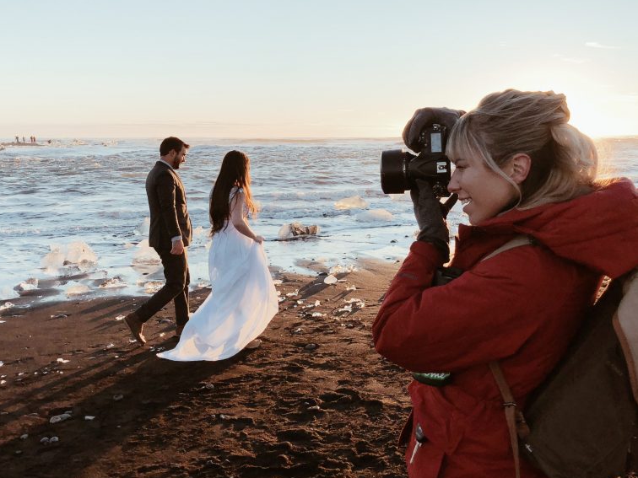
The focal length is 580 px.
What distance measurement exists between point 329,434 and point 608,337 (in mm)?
3109

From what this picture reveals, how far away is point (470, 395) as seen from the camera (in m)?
1.51

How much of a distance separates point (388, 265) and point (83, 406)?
5.69 meters

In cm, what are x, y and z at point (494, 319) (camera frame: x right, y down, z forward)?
(41, 19, 133)

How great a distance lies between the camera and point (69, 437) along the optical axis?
4.34 metres

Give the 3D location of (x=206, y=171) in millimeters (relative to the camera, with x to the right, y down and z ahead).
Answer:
(-5445, -3283, 28114)

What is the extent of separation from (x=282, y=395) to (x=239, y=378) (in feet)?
1.96

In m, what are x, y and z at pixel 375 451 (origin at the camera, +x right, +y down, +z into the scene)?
(0.39, 1.44, 3.90)

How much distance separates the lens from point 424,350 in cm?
140

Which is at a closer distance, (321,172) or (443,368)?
(443,368)

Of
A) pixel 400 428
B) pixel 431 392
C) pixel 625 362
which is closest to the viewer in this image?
pixel 625 362

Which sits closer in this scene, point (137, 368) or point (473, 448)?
point (473, 448)

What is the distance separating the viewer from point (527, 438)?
146 centimetres

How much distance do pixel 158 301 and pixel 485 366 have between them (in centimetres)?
522

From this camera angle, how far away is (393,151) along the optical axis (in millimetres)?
1845

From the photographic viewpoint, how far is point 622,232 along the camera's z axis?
128 cm

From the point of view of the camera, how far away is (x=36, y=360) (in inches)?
229

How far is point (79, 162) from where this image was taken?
35.9 meters

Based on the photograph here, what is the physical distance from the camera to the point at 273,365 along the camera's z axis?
18.1ft

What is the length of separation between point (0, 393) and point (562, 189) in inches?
205

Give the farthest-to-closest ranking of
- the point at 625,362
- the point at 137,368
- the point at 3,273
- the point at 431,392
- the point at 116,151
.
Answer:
the point at 116,151
the point at 3,273
the point at 137,368
the point at 431,392
the point at 625,362

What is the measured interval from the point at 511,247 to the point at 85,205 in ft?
60.4

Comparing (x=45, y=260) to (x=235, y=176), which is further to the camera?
(x=45, y=260)
